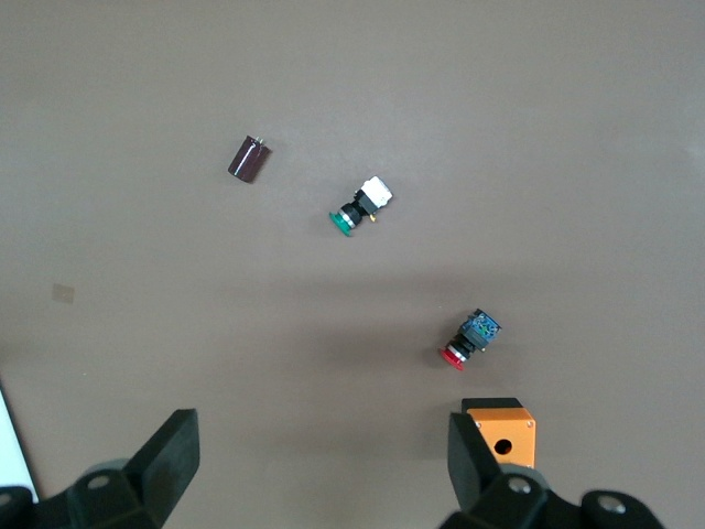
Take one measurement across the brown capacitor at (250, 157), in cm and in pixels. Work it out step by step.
Real span ~ 5.4 cm
Edges: (238, 177), (261, 139)
Apparent span = sqrt((261 - 238)**2 + (177 - 139)**2) = 44 px
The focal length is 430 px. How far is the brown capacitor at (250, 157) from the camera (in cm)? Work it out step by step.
Depth = focal length * real span / apparent span = 430 * 5.4 / 44 = 52.8 cm
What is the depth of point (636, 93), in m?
0.522
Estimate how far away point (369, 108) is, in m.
0.533
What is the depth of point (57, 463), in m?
0.611
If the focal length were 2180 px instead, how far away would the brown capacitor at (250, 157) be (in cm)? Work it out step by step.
Depth = focal length * real span / apparent span = 2180 * 5.4 / 44 = 267.5 cm
